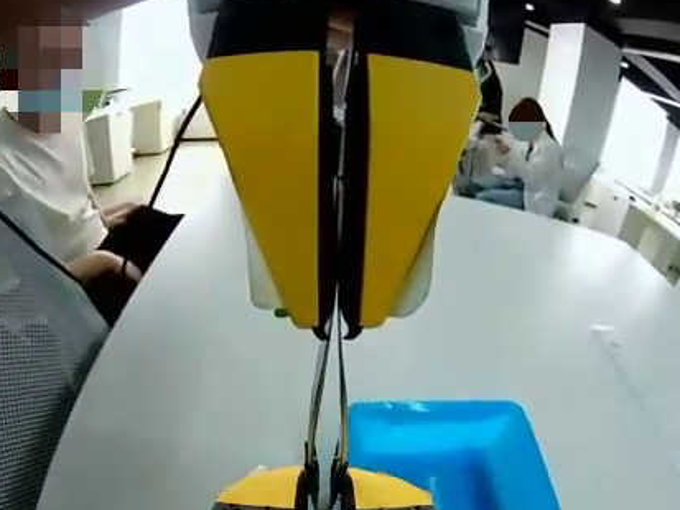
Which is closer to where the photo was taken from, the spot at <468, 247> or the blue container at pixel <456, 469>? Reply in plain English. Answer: The blue container at pixel <456, 469>, I think.
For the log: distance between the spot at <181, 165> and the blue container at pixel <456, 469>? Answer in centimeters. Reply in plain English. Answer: Approximately 355 cm.
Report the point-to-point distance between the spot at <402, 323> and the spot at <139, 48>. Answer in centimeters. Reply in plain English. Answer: 469 cm
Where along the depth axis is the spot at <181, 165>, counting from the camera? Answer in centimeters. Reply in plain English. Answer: Around 315 cm.
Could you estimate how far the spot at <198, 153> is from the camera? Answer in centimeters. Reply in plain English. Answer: Close to 356 cm.
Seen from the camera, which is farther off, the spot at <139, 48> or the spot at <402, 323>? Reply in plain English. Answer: My answer is the spot at <139, 48>.
